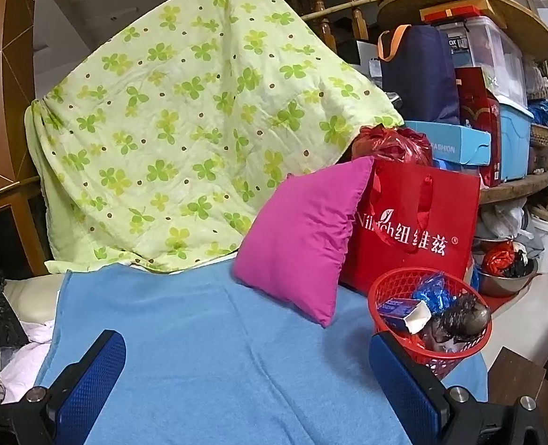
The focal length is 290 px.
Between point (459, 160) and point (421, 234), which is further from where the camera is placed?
point (459, 160)

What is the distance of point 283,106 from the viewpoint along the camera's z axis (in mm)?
934

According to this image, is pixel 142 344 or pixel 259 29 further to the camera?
pixel 259 29

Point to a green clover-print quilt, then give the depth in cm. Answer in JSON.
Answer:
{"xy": [189, 125], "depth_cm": 114.9}

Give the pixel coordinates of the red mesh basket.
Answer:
[427, 355]

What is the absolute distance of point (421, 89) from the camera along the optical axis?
768 mm

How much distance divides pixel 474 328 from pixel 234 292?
0.596m

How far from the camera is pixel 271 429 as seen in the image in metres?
0.360

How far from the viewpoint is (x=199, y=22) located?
3.521 feet

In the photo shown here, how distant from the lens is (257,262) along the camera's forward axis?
0.740 m

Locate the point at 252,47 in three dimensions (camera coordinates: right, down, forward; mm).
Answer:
(-67, -696, 988)

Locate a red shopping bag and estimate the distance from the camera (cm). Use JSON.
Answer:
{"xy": [420, 229], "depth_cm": 54.5}

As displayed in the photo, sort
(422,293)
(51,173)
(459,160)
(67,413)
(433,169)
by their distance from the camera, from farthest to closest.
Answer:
(51,173)
(459,160)
(433,169)
(422,293)
(67,413)

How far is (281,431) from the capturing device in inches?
14.06

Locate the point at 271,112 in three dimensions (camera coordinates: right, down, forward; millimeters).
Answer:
(-4, -388, 963)

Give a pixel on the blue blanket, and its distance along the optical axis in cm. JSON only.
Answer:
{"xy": [227, 379], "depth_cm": 47.1}

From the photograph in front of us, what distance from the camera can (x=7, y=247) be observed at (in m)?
0.789

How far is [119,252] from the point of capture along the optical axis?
100.6 centimetres

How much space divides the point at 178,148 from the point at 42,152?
24.10 inches

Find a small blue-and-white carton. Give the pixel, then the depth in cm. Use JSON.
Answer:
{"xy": [406, 309], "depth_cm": 42.9}

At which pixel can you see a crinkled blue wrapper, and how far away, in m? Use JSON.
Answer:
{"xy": [434, 290], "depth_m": 0.475}

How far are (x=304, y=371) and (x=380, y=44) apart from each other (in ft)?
3.243

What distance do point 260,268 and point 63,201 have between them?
91.6cm
